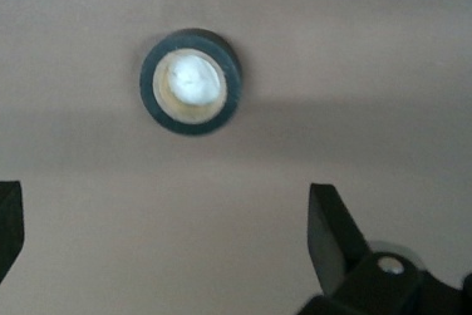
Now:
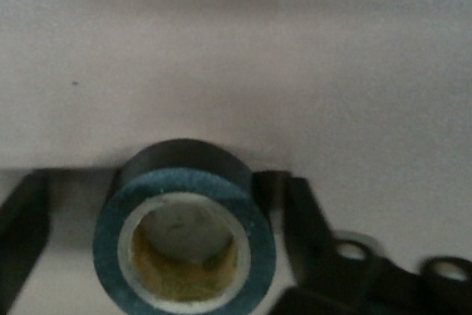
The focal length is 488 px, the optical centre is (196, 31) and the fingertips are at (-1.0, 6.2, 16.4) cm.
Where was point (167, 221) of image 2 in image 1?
[184, 77]
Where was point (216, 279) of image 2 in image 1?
[208, 109]
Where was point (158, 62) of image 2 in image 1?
out of view
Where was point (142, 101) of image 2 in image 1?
[170, 5]
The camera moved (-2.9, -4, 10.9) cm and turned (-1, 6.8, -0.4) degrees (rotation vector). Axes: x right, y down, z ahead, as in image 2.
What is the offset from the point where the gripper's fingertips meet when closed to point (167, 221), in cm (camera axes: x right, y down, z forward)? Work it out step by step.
Same point in image 1: (184, 77)
Lens distortion: small
Corrected for the turn = (184, 77) rotated by (1, -6.8, 0.4) degrees = (125, 69)
Disparity in y = 69 - 221 = -152 px
Pixels from centre = 69 - 31 = 38 px
Depth = (focal length * move down - pixels from centre * move ahead) / disparity = (488 * (-4) - 38 * 10.9) / (-152) = (-1952 - 414.2) / (-152) = -2366.2 / (-152) = 15.6 cm
Right of the camera = (x - centre x) * depth / focal length = (167 - 196) * 15.6 / 488 = -0.9 cm
Down from the camera = (y - centre y) * depth / focal length = (221 - 31) * 15.6 / 488 = 6.1 cm
Offset = (right, down, depth) - fingertips = (-0.9, 6.1, 15.6) - (-1.0, 6.2, 16.4) = (0.1, -0.1, -0.8) cm
Between the fingers? yes
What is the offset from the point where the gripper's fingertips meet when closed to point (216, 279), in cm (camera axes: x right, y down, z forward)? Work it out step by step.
Same point in image 1: (208, 109)
Lens distortion: small
Corrected for the turn = (208, 109) rotated by (1, -6.8, 0.4) degrees = (149, 100)
Disparity in y = 100 - 279 = -179 px
Pixels from centre = 100 - 31 = 69 px
Depth = (focal length * move down - pixels from centre * move ahead) / disparity = (488 * (-4) - 69 * 10.9) / (-179) = (-1952 - 752.1) / (-179) = -2704.1 / (-179) = 15.1 cm
Right of the camera = (x - centre x) * depth / focal length = (216 - 196) * 15.1 / 488 = 0.6 cm
Down from the camera = (y - centre y) * depth / focal length = (279 - 31) * 15.1 / 488 = 7.7 cm
Offset = (right, down, depth) - fingertips = (0.6, 7.7, 15.1) - (-1.0, 6.2, 16.4) = (1.6, 1.5, -1.3) cm
Between the fingers? maybe
